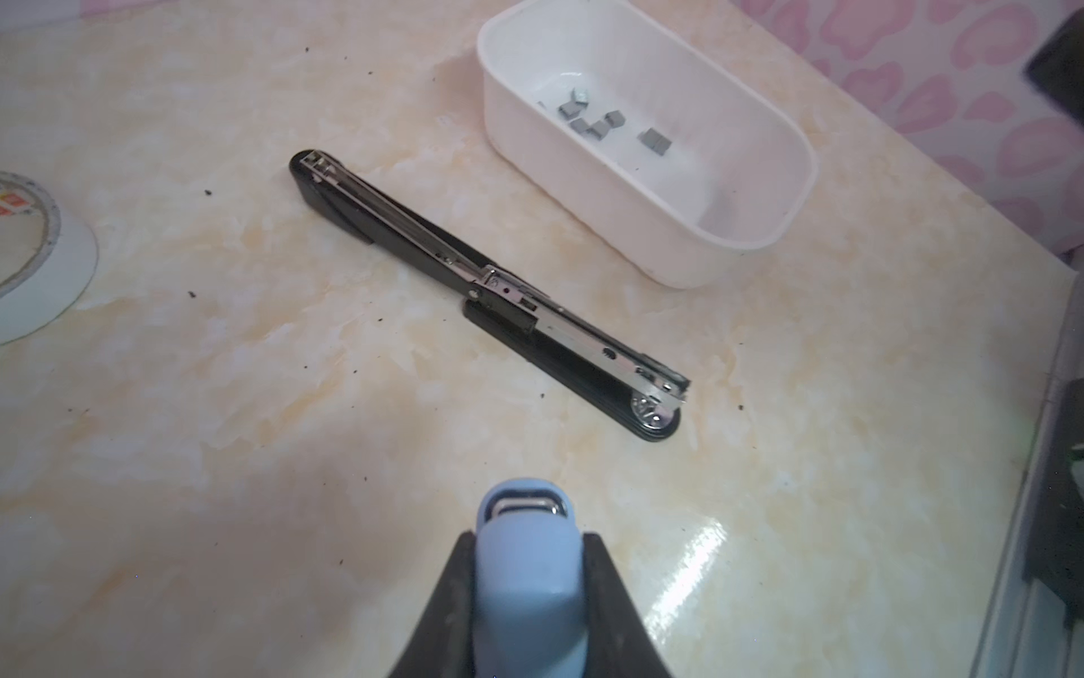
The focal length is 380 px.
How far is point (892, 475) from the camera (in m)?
0.260
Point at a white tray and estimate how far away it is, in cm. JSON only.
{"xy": [649, 220], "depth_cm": 24.3}
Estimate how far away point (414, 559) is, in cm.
18.9
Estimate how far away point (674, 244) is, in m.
0.243
